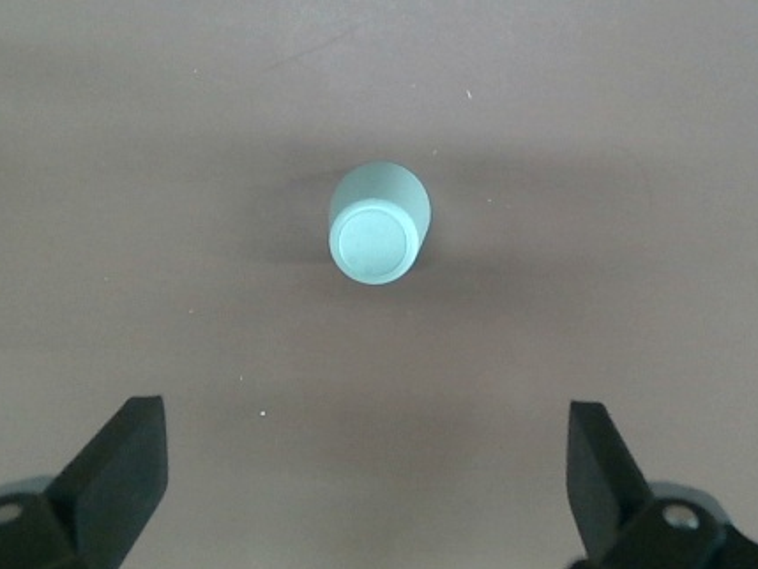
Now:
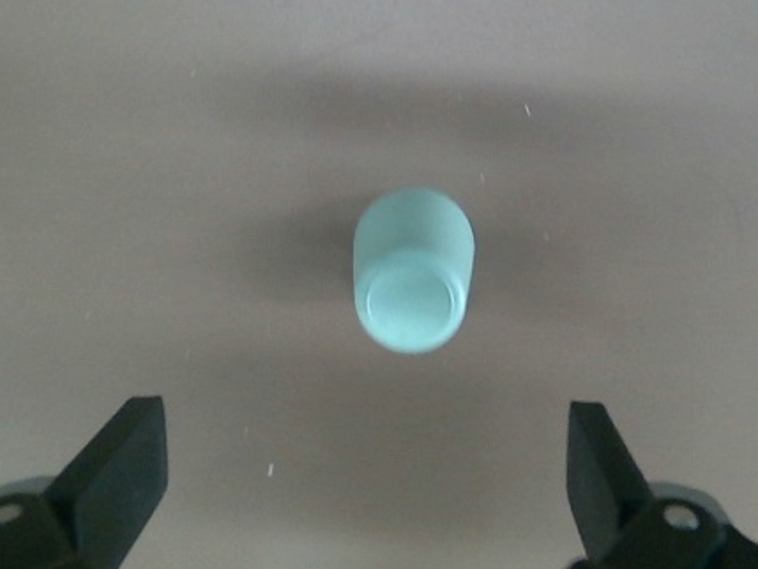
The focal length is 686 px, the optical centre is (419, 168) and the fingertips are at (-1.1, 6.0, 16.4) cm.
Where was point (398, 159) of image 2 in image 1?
[366, 139]
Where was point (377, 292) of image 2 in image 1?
[347, 234]
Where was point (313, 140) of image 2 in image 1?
[295, 125]
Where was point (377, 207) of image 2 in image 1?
[349, 176]
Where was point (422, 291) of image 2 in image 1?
[384, 233]
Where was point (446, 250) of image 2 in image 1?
[403, 202]
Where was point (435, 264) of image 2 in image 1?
[395, 211]
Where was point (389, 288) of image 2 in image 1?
[357, 231]
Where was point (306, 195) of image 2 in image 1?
[290, 171]
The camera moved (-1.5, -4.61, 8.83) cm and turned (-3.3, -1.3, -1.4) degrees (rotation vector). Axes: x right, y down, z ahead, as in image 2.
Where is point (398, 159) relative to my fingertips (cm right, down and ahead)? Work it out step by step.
Same point in image 1: (366, 139)
Lens distortion: small
Corrected for the turn = (366, 139) rotated by (3.3, 1.3, 1.4) degrees = (383, 98)
Parallax in y = 98 − 159 = -61 px
Pixels from centre = 98 − 168 = -70 px
Depth = (focal length × move down − pixels from centre × move ahead) / parallax = (686 × (-4.61) − (-70) × 8.83) / (-61) = (-3162.46 − (-618.1)) / (-61) = -2544.36 / (-61) = 41.7 cm
Right of the camera = (x − centre x) × depth / focal length = (398 − 419) × 41.7 / 686 = -1.3 cm
Down from the camera = (y − centre y) × depth / focal length = (159 − 168) × 41.7 / 686 = -0.5 cm
Offset = (right, down, depth) − fingertips = (-1.3, -0.5, 41.7) − (-1.1, 6.0, 16.4) = (-0.2, -6.5, 25.3) cm
Between the fingers? no
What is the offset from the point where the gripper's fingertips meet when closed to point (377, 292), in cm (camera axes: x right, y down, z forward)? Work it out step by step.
Same point in image 1: (347, 234)
Lens distortion: small
Corrected for the turn = (347, 234) rotated by (3.3, 1.3, 1.4) degrees = (362, 193)
Parallax in y = 193 − 292 = -99 px
Pixels from centre = 193 − 168 = 25 px
Depth = (focal length × move down − pixels from centre × move ahead) / parallax = (686 × (-4.61) − 25 × 8.83) / (-99) = (-3162.46 − 220.75) / (-99) = -3383.21 / (-99) = 34.2 cm
Right of the camera = (x − centre x) × depth / focal length = (377 − 419) × 34.2 / 686 = -2.1 cm
Down from the camera = (y − centre y) × depth / focal length = (292 − 168) × 34.2 / 686 = 6.2 cm
Offset = (right, down, depth) − fingertips = (-2.1, 6.2, 34.2) − (-1.1, 6.0, 16.4) = (-1.0, 0.2, 17.8) cm
Between the fingers? no
